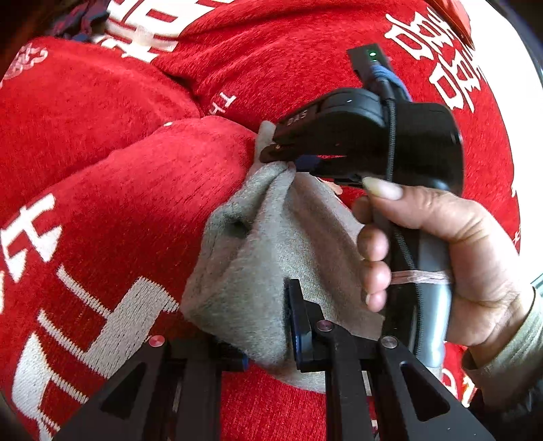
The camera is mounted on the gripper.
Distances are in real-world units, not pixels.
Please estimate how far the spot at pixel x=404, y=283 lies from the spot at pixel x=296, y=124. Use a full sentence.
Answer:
The 3D distance between the spot at pixel x=404, y=283 and the spot at pixel x=296, y=124 comes to 10.7 cm.
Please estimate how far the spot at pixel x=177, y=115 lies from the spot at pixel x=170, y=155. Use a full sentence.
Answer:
The 3D distance between the spot at pixel x=177, y=115 and the spot at pixel x=170, y=155 comes to 13.8 cm.
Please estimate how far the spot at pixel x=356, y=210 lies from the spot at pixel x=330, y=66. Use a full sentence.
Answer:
The 3D distance between the spot at pixel x=356, y=210 and the spot at pixel x=330, y=66 comes to 25.8 cm.
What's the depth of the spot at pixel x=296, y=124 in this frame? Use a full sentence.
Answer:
The camera depth at the spot at pixel x=296, y=124 is 11.1 cm.
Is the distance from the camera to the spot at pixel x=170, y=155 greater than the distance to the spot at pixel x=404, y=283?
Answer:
Yep.
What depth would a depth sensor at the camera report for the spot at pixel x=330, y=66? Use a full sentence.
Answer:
The spot at pixel x=330, y=66 lies at roughly 23.1 cm from the camera.
